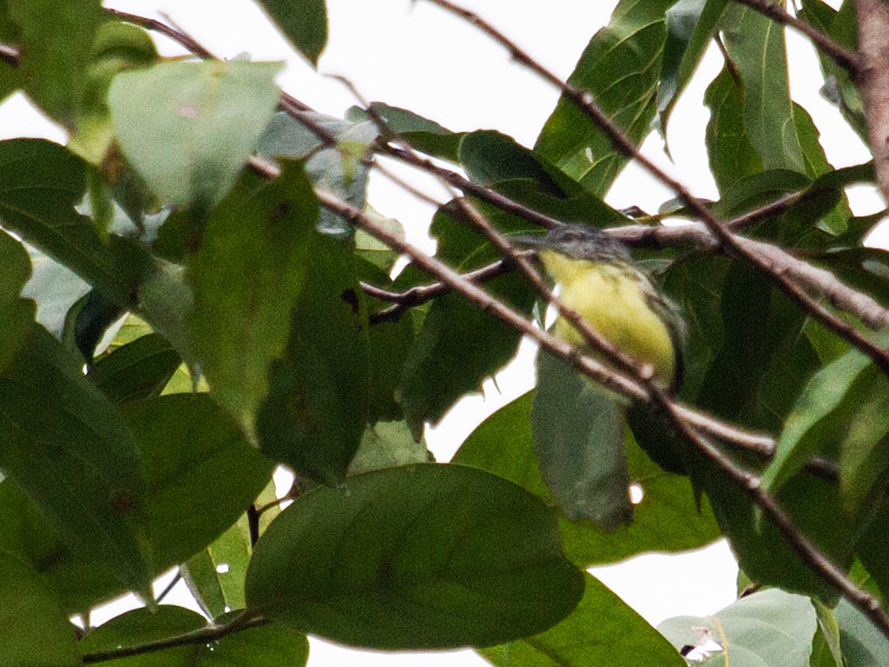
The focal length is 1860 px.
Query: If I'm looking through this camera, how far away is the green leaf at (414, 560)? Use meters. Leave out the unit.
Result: 0.571
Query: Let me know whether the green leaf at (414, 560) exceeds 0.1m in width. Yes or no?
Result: No
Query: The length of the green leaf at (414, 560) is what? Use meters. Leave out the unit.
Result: 0.100
